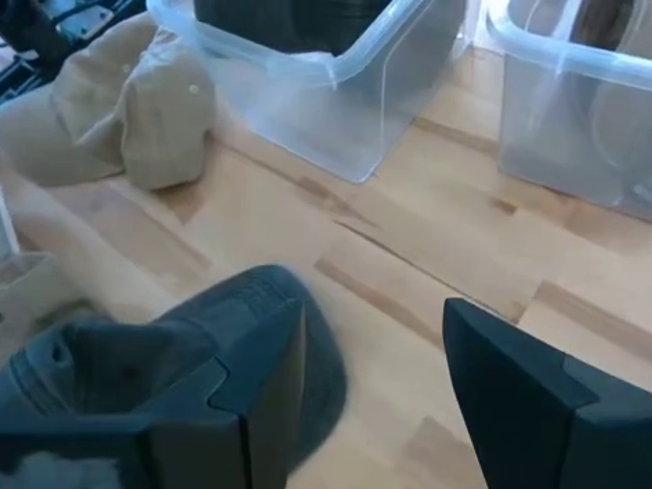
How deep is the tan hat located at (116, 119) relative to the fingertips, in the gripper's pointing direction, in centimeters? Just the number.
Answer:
31.0
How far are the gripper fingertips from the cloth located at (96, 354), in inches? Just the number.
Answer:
10.4
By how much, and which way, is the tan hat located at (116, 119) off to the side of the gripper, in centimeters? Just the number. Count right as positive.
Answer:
-20.8
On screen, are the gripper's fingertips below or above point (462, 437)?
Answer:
above
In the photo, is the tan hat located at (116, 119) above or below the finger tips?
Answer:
above
